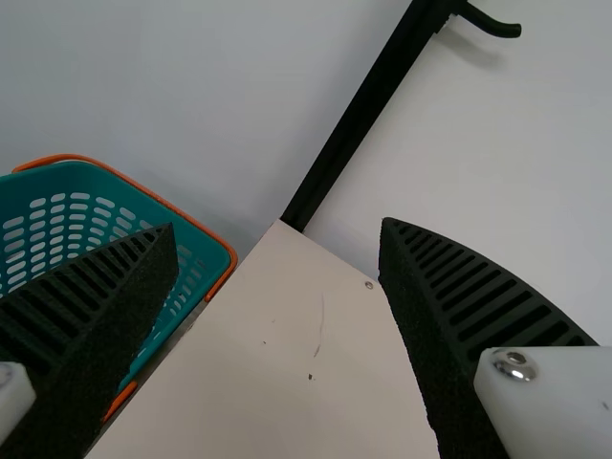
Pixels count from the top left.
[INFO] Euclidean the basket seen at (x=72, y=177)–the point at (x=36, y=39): 28.5 centimeters
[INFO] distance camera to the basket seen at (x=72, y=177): 52.0 centimeters
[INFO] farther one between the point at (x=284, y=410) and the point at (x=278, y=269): the point at (x=278, y=269)
